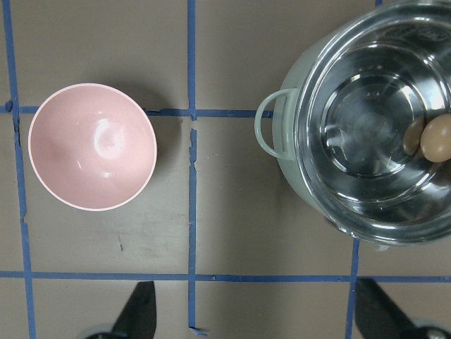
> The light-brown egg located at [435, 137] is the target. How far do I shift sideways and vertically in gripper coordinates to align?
right 232 millimetres, up 71 millimetres
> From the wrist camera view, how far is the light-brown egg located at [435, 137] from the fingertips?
338 millimetres
